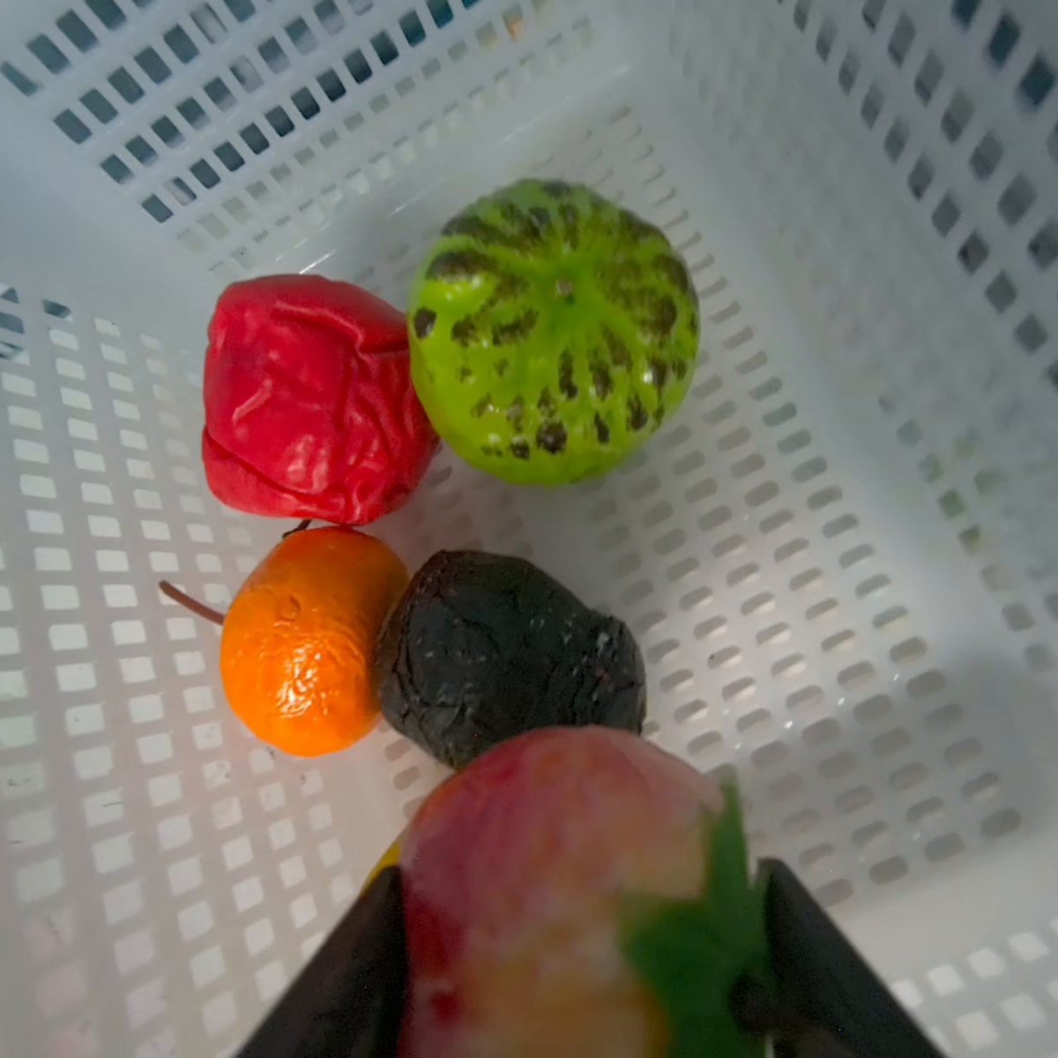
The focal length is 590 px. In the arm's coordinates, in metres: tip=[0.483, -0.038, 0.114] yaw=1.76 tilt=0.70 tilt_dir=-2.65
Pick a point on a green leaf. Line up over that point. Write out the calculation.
Green leaf: at (687, 944)
Where the gripper would land: (564, 883)
Offset right in the image ≈ 0.021 m
Offset up in the image ≈ 0.001 m
Image right, in the arm's axes = (cos(yaw), sin(yaw)) = (cos(1.76), sin(1.76)) = (-0.188, 0.982)
Image up, in the arm's axes = (-sin(yaw), cos(yaw)) = (-0.982, -0.188)
Move = offset right × image right + offset up × image up = 0.021 × (-0.188, 0.982) + 0.001 × (-0.982, -0.188) = (-0.005, 0.020) m
Goal = tip + move = (0.483, -0.038) + (-0.005, 0.020) = (0.478, -0.018) m
Length of the move = √((-0.005)² + 0.020²) = 0.021 m
Lined up before the move (within 0.02 m)? 0.021 ≥ 0.02, so no
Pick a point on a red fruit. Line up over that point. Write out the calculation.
Red fruit: at (308, 403)
Where the gripper would land: (564, 883)
Offset right in the image ≈ -0.077 m
Offset up in the image ≈ 0.096 m
Image right, in the arm's axes = (cos(yaw), sin(yaw)) = (cos(1.76), sin(1.76)) = (-0.188, 0.982)
Image up, in the arm's axes = (-sin(yaw), cos(yaw)) = (-0.982, -0.188)
Move = offset right × image right + offset up × image up = -0.077 × (-0.188, 0.982) + 0.096 × (-0.982, -0.188) = (-0.080, -0.094) m
Goal = tip + move = (0.483, -0.038) + (-0.080, -0.094) = (0.403, -0.132) m
Length of the move = √((-0.080)² + (-0.094)²) = 0.123 m
Lined up before the move (within 0.02 m)? 0.123 ≥ 0.02, so no
